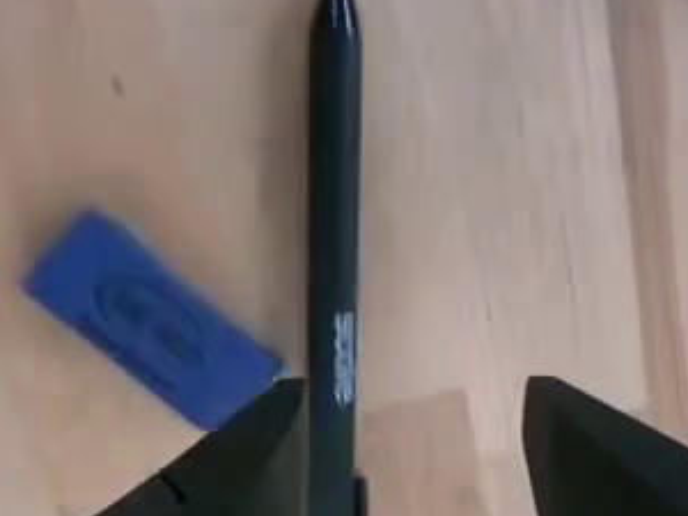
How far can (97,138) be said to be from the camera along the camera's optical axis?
137mm

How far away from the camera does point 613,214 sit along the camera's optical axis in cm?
16.1

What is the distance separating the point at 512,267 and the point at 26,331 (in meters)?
0.10

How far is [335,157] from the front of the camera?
14.3 centimetres

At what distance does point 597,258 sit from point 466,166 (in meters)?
0.04

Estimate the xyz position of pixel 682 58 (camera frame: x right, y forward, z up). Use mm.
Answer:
(71, 156, 42)

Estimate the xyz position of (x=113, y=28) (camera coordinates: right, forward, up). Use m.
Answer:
(-0.040, 0.133, 0.040)

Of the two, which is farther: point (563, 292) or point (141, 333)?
point (563, 292)

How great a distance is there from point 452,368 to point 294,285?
4.0 cm

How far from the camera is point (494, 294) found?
0.524 ft

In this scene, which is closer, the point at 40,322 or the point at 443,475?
the point at 40,322

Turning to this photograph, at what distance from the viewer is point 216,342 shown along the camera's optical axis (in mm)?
147

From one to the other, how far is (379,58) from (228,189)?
3.8 cm

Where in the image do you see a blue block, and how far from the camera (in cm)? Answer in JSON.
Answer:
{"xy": [147, 317], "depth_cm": 14.2}

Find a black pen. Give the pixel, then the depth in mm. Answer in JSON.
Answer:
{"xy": [333, 294], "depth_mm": 148}

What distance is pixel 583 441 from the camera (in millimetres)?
84

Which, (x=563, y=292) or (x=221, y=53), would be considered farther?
(x=563, y=292)

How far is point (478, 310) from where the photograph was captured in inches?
6.29

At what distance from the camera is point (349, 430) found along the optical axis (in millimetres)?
155
